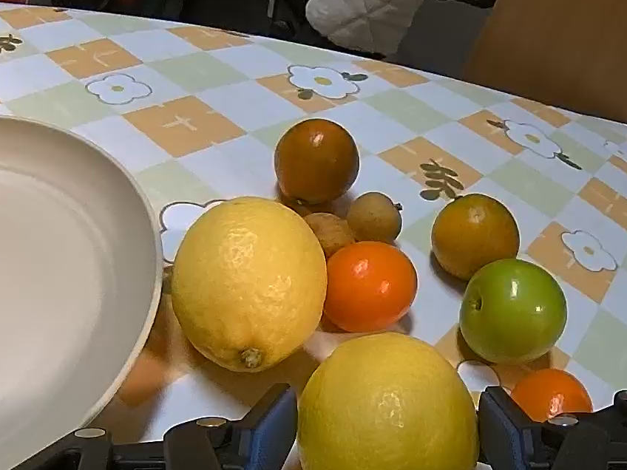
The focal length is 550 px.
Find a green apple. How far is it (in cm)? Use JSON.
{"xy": [513, 311], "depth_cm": 22.2}
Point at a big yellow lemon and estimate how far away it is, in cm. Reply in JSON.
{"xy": [389, 429], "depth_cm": 13.9}
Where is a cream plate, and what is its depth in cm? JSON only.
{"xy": [29, 329], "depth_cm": 17.0}
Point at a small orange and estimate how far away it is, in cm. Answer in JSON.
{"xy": [550, 392], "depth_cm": 20.1}
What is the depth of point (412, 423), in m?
0.140
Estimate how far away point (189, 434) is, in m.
0.097
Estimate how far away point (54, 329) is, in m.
0.175
